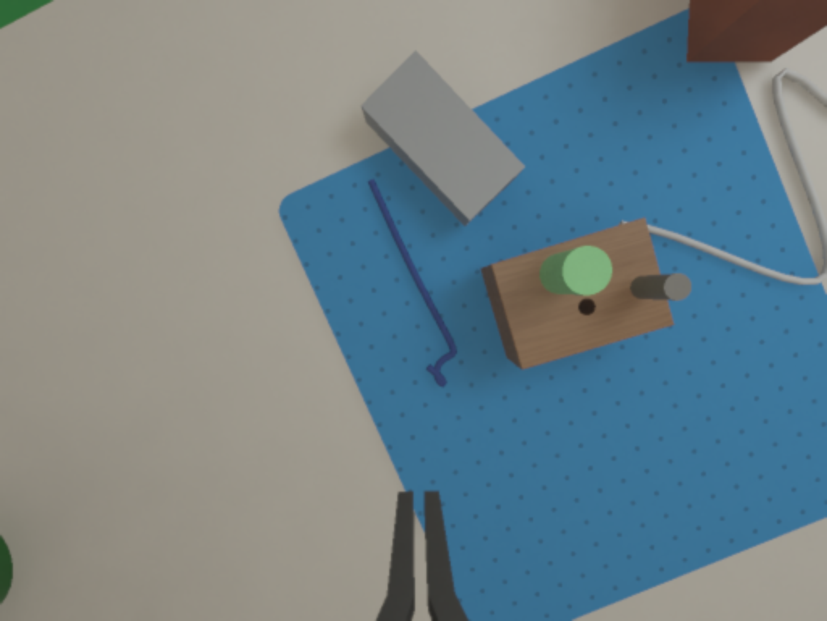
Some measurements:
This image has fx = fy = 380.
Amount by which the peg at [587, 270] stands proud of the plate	3.6 cm
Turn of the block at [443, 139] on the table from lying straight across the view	46 degrees
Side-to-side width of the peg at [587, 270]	2.4 cm
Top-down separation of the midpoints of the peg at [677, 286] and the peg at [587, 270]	4.9 cm
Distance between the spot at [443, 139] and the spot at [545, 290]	11.3 cm
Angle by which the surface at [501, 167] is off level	0 degrees
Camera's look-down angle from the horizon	87 degrees
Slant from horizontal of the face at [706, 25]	90 degrees
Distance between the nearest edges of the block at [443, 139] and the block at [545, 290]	3.1 cm
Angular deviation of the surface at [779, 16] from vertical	0 degrees
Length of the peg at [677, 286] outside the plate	3.1 cm
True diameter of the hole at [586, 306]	1.0 cm
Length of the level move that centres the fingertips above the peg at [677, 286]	14.6 cm
